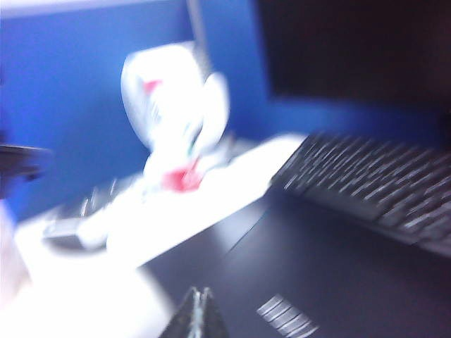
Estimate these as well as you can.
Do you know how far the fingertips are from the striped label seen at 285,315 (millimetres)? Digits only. 226
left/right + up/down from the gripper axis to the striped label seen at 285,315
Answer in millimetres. right 57 and down 185
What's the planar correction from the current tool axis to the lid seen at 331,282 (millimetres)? right 106 and down 179
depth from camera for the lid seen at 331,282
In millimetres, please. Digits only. 315
